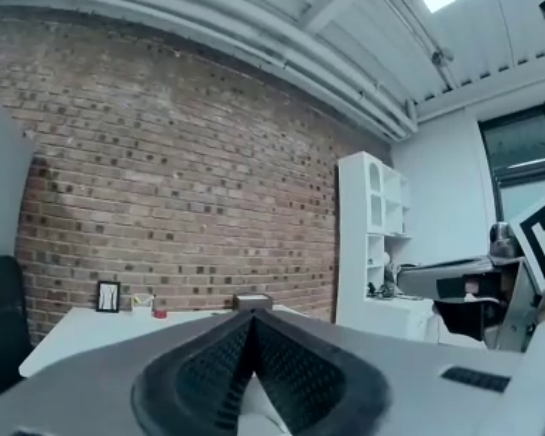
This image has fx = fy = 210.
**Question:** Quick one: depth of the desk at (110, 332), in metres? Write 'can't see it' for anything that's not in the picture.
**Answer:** 0.63

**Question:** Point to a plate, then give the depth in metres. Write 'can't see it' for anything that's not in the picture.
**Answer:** can't see it

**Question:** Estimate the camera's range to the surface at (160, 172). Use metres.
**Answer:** 1.02

